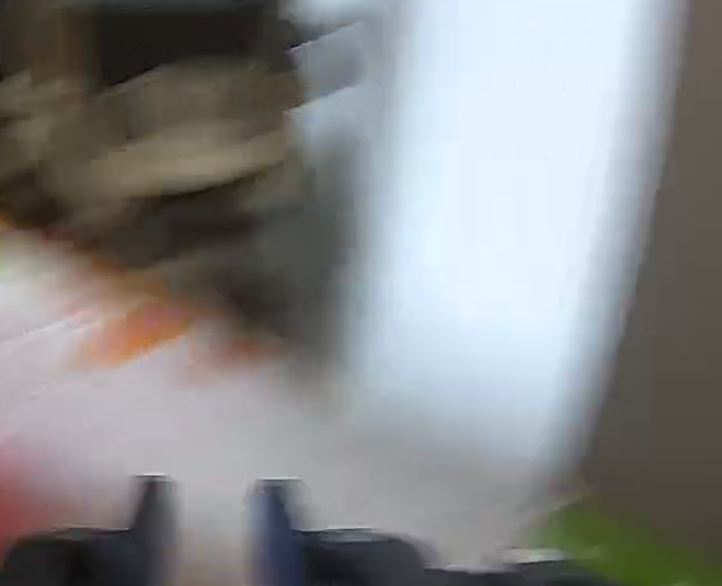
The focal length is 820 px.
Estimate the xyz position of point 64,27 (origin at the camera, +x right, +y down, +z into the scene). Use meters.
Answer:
(-0.402, -0.375, 1.047)

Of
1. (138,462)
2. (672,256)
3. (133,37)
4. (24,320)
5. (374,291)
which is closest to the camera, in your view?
(138,462)

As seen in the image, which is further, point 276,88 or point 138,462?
point 276,88

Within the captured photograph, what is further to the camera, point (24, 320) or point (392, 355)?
point (392, 355)

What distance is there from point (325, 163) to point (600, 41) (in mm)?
964

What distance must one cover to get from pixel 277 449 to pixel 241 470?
0.074ft

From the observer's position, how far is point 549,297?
2.463 ft

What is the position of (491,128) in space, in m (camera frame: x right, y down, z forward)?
(0.144, -0.176, 0.871)

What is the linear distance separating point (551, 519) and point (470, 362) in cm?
57.0

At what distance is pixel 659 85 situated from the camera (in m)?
0.609

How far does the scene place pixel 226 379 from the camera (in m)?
0.428

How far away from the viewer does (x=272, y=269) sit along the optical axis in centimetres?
176.6

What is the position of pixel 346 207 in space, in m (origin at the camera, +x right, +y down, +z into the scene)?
(-0.024, -0.150, 1.446)

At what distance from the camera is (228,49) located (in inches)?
48.91

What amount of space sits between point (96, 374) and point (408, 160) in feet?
2.571

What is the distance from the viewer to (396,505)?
353mm

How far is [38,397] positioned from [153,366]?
6.5 cm

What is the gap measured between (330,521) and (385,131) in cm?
96.9

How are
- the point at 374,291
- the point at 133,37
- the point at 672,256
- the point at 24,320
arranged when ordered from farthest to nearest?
the point at 374,291 → the point at 133,37 → the point at 672,256 → the point at 24,320

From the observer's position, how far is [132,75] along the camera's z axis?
1153 millimetres

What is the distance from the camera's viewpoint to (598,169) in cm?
66.3

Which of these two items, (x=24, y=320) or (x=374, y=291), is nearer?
(x=24, y=320)

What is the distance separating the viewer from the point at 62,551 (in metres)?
0.088
